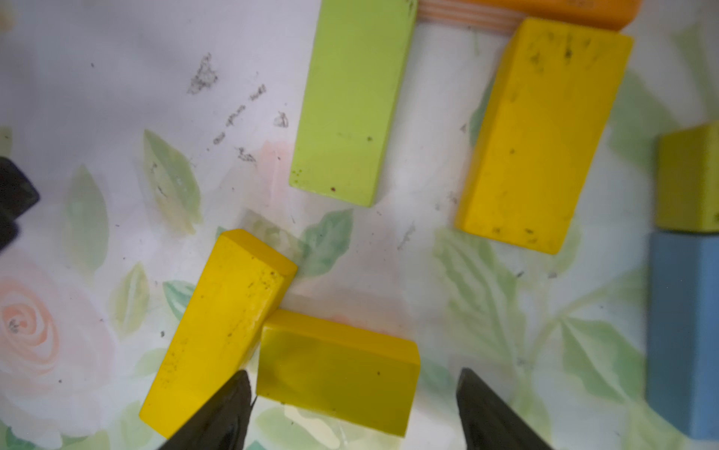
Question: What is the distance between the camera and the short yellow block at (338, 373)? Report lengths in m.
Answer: 0.095

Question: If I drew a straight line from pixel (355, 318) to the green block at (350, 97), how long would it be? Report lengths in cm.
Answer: 7.8

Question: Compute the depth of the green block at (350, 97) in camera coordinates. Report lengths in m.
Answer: 0.081

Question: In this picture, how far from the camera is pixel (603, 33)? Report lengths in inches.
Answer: 2.7

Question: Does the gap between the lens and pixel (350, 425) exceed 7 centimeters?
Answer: yes

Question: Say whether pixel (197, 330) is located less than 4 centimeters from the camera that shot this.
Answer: no

